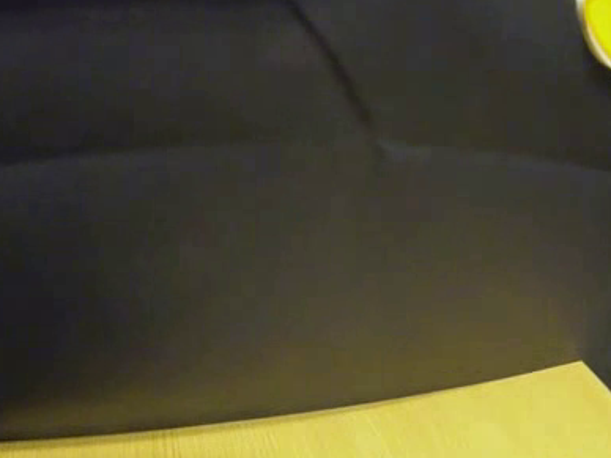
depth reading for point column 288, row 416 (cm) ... 34.6
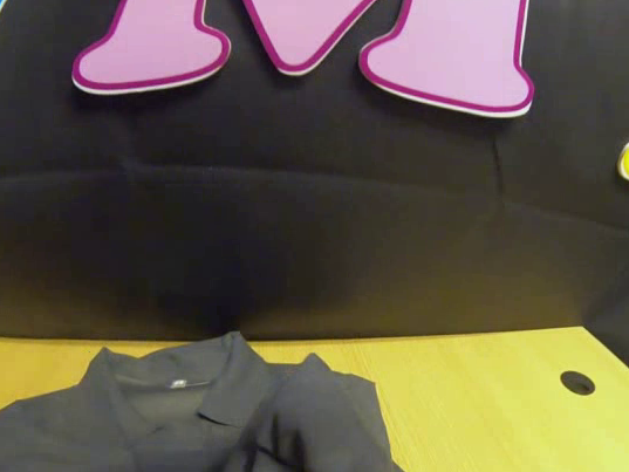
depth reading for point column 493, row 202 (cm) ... 31.4
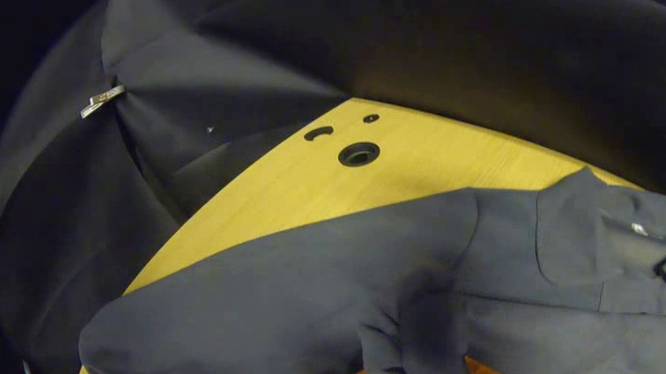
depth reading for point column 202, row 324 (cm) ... 23.7
